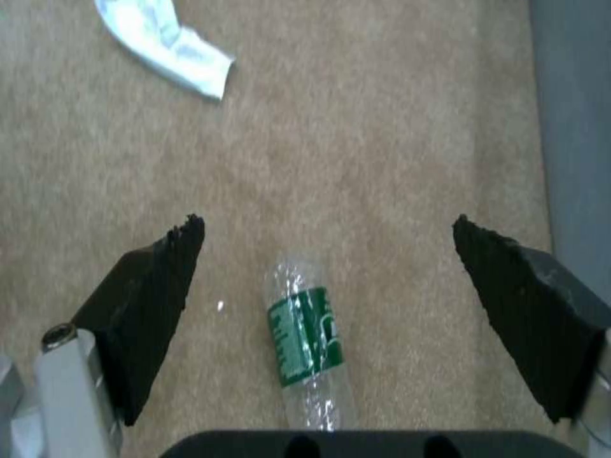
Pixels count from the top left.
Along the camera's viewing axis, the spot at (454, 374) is 0.351 metres out.
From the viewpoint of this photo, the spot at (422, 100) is 0.495 metres away.
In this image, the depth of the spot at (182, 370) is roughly 0.282 metres.
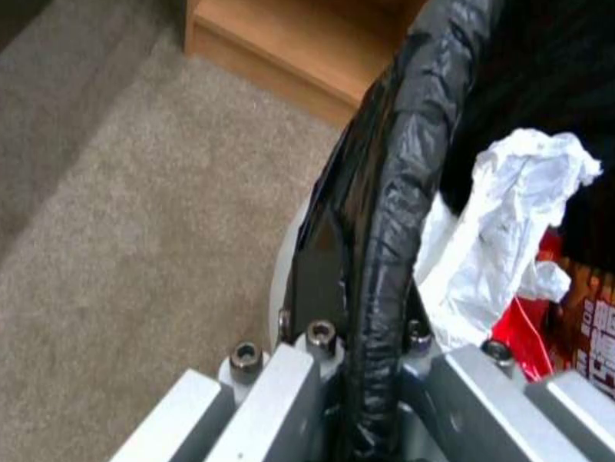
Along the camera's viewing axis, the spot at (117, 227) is 0.499 metres out.
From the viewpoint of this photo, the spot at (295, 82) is 0.691 metres away.
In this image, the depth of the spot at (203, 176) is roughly 0.581 metres.
